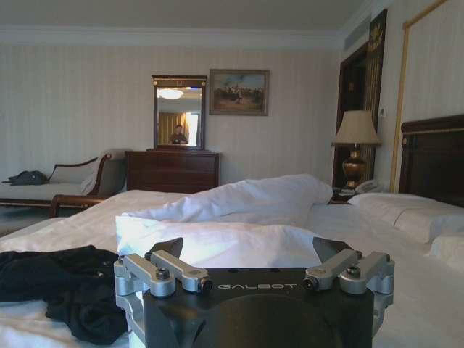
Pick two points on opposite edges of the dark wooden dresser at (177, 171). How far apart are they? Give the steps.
True size: about 107.8 cm
Edge pixels: (128, 170), (219, 172)
Size in pixels = sqrt((219 - 128)^2 + (172 - 170)^2) = 91 px
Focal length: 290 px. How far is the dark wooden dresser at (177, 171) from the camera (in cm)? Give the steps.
Depth = focal length * true size / size in pixels = 290 * 107.8 / 91 = 343.5 cm
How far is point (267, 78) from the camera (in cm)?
361.4
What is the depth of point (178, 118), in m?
3.685
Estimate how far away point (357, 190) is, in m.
2.292
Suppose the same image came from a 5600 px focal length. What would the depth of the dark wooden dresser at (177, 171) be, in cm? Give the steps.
Depth = focal length * true size / size in pixels = 5600 * 107.8 / 91 = 6633.8 cm
